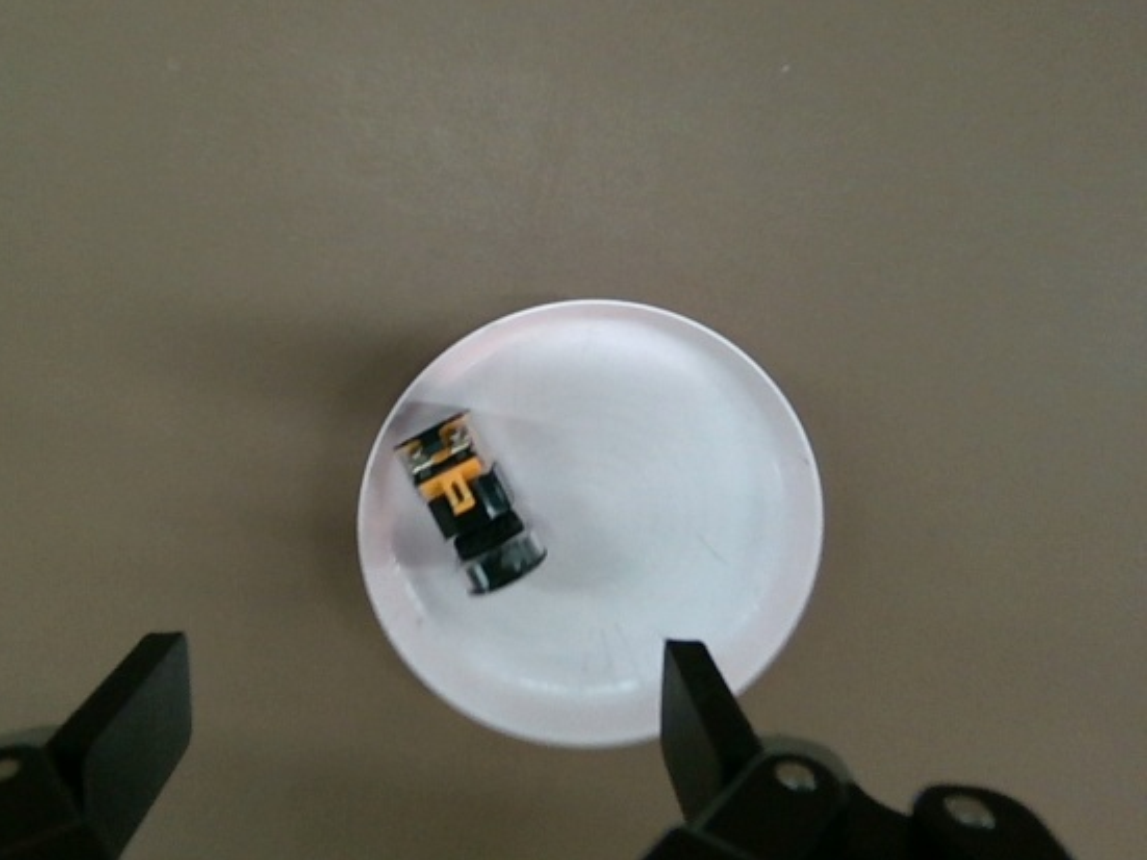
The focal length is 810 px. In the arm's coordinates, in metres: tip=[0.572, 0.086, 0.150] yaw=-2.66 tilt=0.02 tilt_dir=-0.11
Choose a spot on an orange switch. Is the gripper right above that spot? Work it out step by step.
Orange switch: pixel (475, 502)
Where the gripper would land: (461, 479)
Gap right in the picture ≈ 0.005 m
Gap up in the picture ≈ -0.009 m
Picture right, in the arm's axes = (cos(yaw), sin(yaw)) = (cos(-2.66), sin(-2.66)) = (-0.886, -0.463)
Picture up, in the arm's axes = (-sin(yaw), cos(yaw)) = (0.463, -0.886)
Move = gap right * picture right + gap up * picture up = 0.005 * (-0.886, -0.463) + (-0.009) * (0.463, -0.886) = (-0.009, 0.006) m
Target = tip + move = (0.572, 0.086) + (-0.009, 0.006) = (0.563, 0.092) m
Length of the move = sqrt((-0.009)^2 + 0.006^2) = 0.011 m
Lined up (within 0.02 m)? 0.011 < 0.02, so yes
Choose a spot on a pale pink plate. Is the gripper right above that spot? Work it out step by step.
Pale pink plate: pixel (669, 511)
Where the gripper would land: (461, 479)
Gap right in the picture ≈ 0.082 m
Gap up in the picture ≈ -0.017 m
Picture right, in the arm's axes = (cos(yaw), sin(yaw)) = (cos(-2.66), sin(-2.66)) = (-0.886, -0.463)
Picture up, in the arm's axes = (-sin(yaw), cos(yaw)) = (0.463, -0.886)
Move = gap right * picture right + gap up * picture up = 0.082 * (-0.886, -0.463) + (-0.017) * (0.463, -0.886) = (-0.081, -0.023) m
Target = tip + move = (0.572, 0.086) + (-0.081, -0.023) = (0.491, 0.063) m
Length of the move = sqrt((-0.081)^2 + (-0.023)^2) = 0.084 m
Lined up (within 0.02 m)? 0.084 >= 0.02, so no
